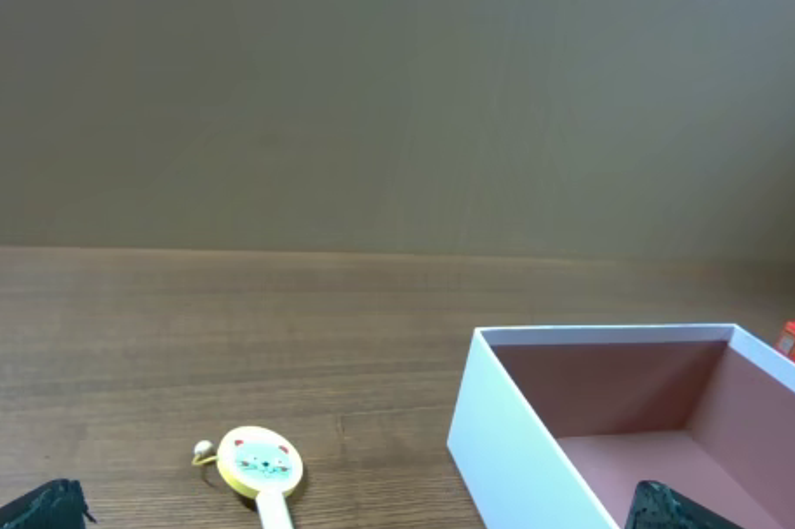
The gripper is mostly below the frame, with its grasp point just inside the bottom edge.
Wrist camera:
**how far ahead of the gripper tips is the white container near [604, 406] along its axis
Answer in cm. Roughly is fine. Reply in plain English.**
Looks like 24 cm.

**left/right distance from the fingertips to the white container near [604, 406]
Answer in cm. Roughly is fine. Reply in plain English.**
Something like 16 cm to the right.

